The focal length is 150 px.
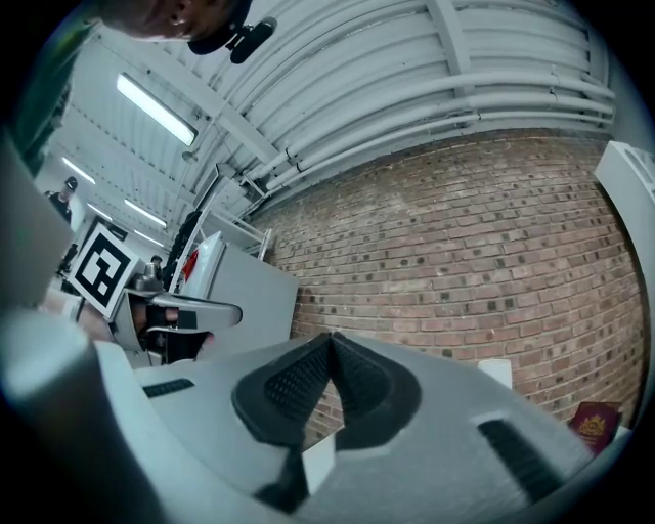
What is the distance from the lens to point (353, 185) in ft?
3.747

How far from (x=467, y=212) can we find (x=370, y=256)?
554 mm

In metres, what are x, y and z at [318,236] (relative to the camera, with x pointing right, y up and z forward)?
(-0.079, 0.146, 1.110)

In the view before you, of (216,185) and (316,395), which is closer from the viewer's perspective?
(316,395)

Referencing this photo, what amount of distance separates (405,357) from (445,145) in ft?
4.518

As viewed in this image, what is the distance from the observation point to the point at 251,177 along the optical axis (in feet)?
4.910

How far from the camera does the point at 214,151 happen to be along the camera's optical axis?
1.455 m

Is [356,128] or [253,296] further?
[356,128]

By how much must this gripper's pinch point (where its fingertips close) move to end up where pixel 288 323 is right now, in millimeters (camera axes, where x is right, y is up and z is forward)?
(-229, -328, 713)

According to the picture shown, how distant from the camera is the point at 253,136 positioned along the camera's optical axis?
124.0 cm

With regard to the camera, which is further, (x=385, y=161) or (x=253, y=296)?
(x=385, y=161)

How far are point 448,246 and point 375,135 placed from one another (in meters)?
0.922

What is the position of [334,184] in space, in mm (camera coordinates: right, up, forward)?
(39, 639, 1289)

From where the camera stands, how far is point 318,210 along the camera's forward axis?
125.3cm

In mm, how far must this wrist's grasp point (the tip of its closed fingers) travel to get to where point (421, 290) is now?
656

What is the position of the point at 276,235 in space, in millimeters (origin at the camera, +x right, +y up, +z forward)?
(-519, 207, 1460)

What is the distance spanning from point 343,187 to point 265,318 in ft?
3.597

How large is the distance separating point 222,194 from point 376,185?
1941 mm

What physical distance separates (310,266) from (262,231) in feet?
3.250

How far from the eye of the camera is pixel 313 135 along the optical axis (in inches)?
39.11

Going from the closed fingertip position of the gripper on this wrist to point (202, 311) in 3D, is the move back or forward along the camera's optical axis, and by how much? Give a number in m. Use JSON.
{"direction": "forward", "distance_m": 0.021}

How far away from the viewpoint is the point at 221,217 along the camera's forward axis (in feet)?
3.449

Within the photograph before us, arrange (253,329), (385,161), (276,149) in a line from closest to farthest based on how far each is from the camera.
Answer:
1. (253,329)
2. (385,161)
3. (276,149)

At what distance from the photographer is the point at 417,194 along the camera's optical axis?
80.1 centimetres

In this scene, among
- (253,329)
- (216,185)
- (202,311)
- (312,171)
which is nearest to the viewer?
(202,311)

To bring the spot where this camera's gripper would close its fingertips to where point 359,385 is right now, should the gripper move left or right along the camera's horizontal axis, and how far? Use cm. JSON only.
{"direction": "right", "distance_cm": 2.4}

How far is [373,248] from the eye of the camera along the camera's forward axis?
0.831 metres
